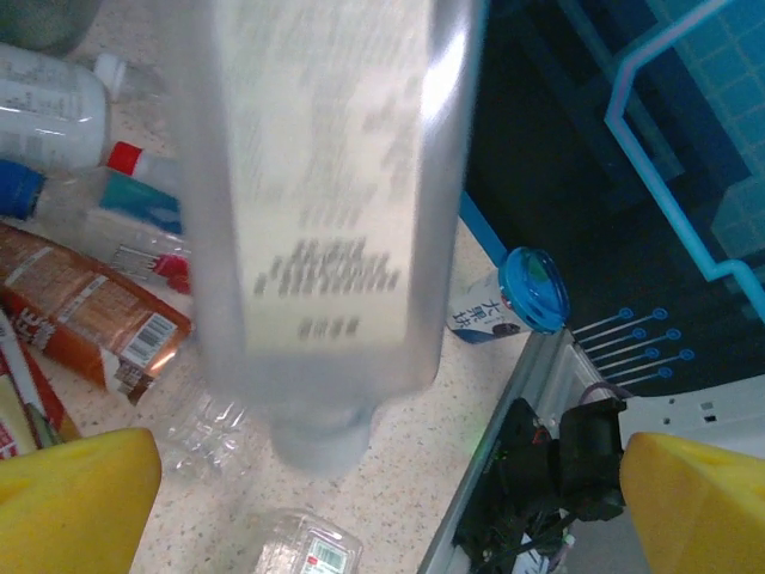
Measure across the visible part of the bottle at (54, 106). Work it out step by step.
True size ≈ 6.2 cm
Opposite edges: (54, 59), (54, 168)
Size in pixels = 168 - 59 = 109 px
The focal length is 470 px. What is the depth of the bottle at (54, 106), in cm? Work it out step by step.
Distance = focal length · true size / size in pixels = 470 · 6.2 / 109 = 26.7 cm
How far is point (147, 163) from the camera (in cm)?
32.5
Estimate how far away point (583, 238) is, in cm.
64.5
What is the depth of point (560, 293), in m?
0.484
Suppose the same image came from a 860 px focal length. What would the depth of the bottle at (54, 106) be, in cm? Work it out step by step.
Distance = focal length · true size / size in pixels = 860 · 6.2 / 109 = 48.9 cm
